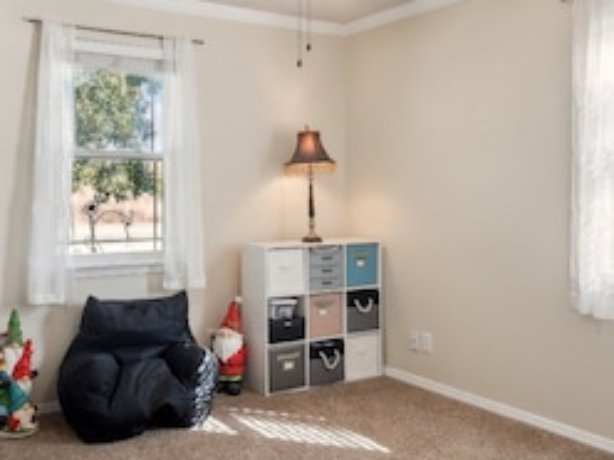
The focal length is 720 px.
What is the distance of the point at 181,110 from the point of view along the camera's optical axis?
448 cm

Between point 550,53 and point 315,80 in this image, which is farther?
point 315,80

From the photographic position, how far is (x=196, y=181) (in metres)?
4.54

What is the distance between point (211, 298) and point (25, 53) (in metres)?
1.94

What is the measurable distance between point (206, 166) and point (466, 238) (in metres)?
1.72

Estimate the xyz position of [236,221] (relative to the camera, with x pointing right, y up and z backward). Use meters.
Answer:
(-0.49, 0.07, -4.91)

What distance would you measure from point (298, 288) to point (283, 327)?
0.27 m

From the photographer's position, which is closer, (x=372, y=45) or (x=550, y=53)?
(x=550, y=53)

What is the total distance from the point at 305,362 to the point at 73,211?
1766mm

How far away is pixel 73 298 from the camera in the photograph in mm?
4202

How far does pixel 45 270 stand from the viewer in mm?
4009

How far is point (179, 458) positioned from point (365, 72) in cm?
300

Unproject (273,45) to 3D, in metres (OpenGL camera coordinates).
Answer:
(-0.25, 1.31, -5.02)

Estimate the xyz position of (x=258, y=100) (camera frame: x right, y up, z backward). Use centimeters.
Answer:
(-35, 91, -496)

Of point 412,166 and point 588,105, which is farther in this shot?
point 412,166

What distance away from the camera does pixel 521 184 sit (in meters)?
4.14

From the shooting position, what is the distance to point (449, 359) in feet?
15.3

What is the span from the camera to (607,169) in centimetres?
364

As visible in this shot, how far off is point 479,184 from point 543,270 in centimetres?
66

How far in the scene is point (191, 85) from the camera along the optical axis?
4527 millimetres

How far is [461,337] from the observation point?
4.55 metres
